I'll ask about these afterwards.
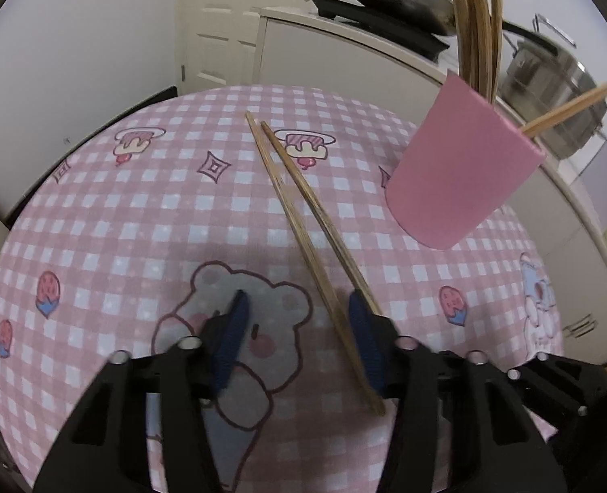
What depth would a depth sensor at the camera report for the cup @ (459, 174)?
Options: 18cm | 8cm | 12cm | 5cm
12cm
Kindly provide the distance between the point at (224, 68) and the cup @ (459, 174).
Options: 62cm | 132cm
132cm
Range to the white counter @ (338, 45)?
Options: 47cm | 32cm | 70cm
32cm
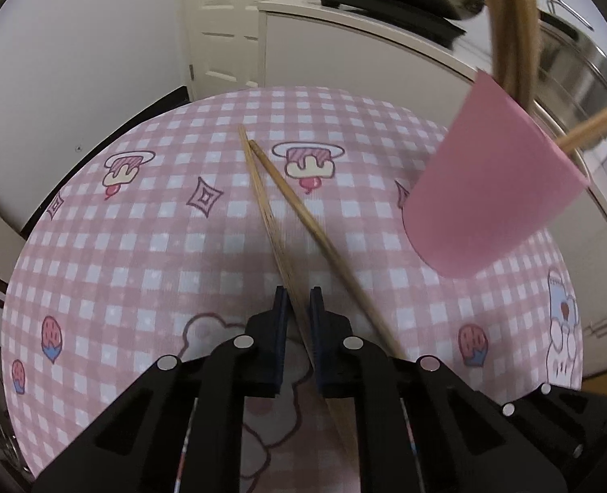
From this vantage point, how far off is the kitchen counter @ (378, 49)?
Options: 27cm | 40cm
27cm
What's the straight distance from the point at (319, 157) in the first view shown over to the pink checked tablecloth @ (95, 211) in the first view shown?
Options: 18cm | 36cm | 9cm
18cm
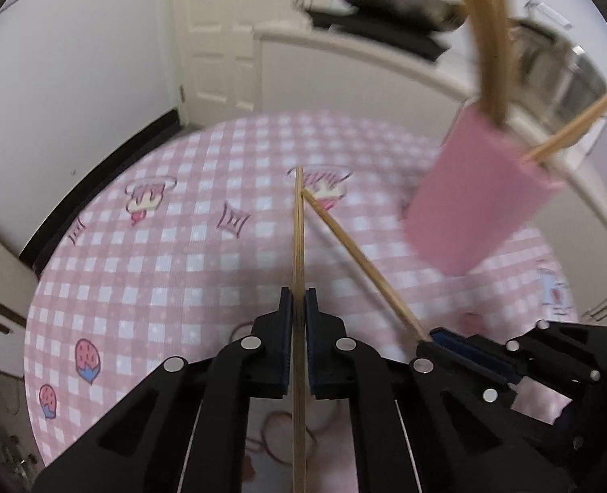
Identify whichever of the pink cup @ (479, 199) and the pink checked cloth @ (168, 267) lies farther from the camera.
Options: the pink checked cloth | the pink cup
the pink checked cloth
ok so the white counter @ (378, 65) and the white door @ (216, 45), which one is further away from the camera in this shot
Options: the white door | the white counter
the white door
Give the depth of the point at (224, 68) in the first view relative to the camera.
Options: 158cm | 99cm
99cm
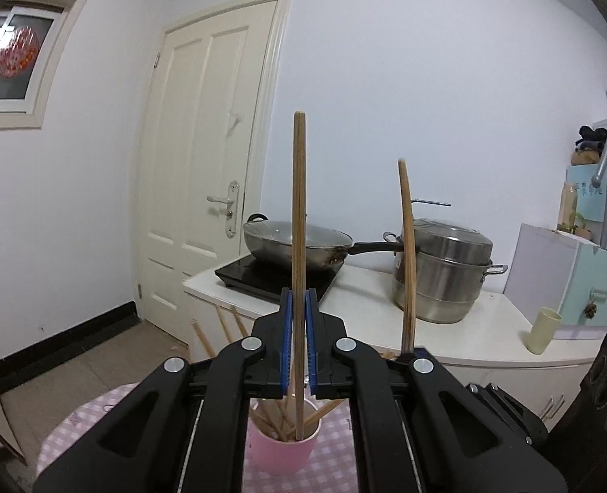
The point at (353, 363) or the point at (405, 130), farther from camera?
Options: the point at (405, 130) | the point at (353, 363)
the point at (405, 130)
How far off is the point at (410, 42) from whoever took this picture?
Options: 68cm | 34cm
68cm
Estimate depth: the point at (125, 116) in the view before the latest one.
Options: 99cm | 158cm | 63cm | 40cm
99cm
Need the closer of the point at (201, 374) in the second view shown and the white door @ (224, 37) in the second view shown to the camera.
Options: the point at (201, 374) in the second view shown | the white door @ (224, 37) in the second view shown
the point at (201, 374) in the second view shown
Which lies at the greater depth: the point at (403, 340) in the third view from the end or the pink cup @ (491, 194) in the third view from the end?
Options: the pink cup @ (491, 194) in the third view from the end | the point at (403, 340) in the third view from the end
the point at (403, 340) in the third view from the end
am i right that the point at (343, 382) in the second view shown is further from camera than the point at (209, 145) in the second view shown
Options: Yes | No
No
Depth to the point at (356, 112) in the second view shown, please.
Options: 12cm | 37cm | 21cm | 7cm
21cm
